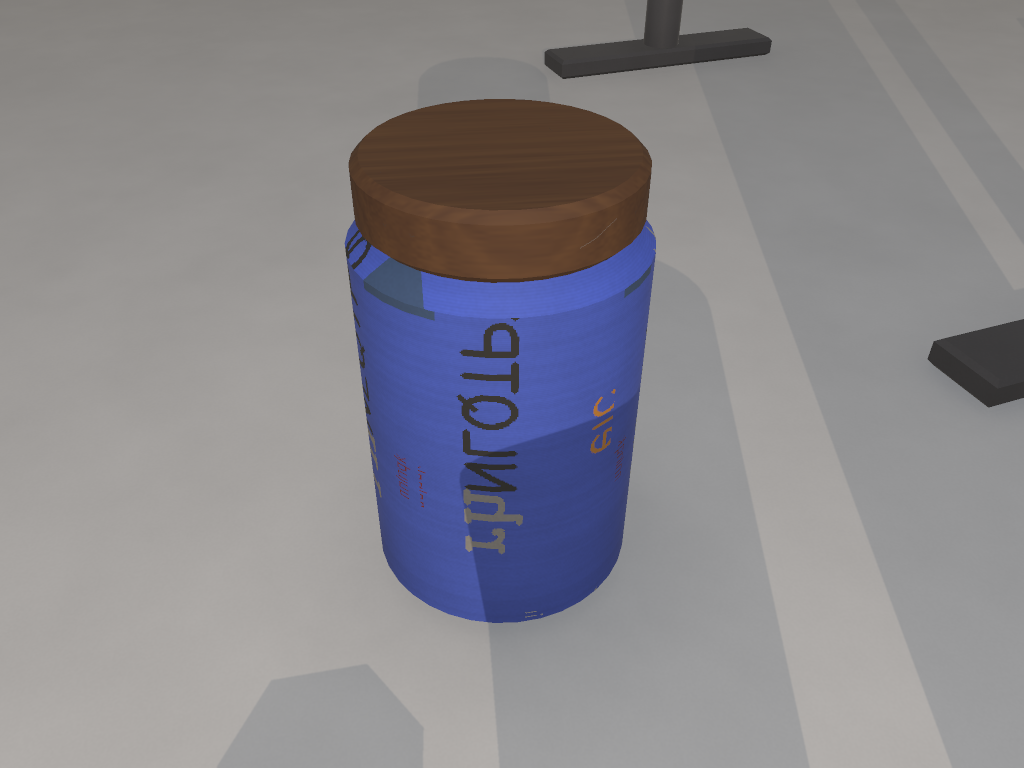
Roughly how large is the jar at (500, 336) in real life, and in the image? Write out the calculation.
Physical span ≈ 12.6 cm
Opposite edges: (500, 99), (500, 622)
Span in pixels = 622 - 99 = 523 px
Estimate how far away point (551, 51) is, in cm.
58.4
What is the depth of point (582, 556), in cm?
21.5
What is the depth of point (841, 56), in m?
0.617
